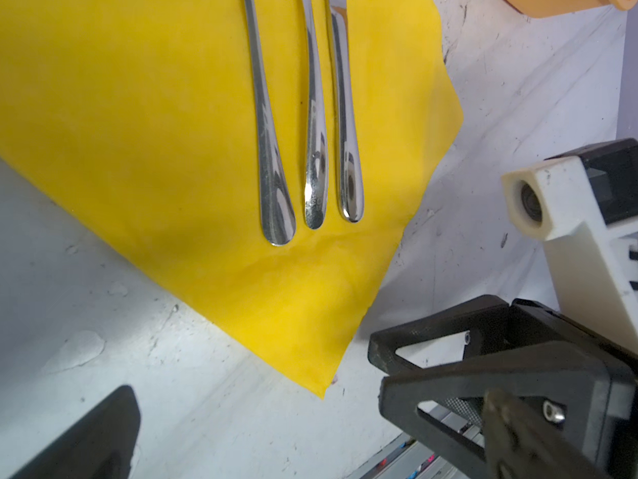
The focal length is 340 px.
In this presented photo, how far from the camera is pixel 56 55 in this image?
10.0cm

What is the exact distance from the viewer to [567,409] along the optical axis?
0.13m

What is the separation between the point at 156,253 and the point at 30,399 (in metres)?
0.06

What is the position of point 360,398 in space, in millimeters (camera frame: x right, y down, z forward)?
(25, 90, 218)

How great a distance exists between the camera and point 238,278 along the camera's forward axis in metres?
0.15

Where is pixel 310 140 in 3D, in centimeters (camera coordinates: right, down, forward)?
(-0.4, -4.3, 15.8)

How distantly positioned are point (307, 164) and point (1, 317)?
0.12 m

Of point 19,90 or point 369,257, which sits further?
point 369,257

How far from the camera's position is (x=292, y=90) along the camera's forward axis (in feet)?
0.50

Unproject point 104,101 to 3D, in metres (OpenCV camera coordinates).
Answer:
(-0.070, -0.042, 0.109)

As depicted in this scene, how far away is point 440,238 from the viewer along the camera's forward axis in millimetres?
244

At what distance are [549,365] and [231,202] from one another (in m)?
0.14

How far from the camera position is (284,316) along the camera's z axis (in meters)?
0.16

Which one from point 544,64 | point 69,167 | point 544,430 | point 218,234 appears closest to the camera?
point 544,430

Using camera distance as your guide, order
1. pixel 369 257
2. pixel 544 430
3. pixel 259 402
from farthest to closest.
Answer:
pixel 369 257 > pixel 259 402 > pixel 544 430

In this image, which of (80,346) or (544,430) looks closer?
(544,430)

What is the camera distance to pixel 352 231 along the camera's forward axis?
18.7cm

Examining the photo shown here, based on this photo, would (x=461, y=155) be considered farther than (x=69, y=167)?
Yes

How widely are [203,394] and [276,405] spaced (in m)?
0.04

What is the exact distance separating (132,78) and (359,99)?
0.349ft

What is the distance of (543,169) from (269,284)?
0.13m

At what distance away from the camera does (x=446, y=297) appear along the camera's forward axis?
26.1 cm

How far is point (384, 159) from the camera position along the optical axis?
7.63 inches
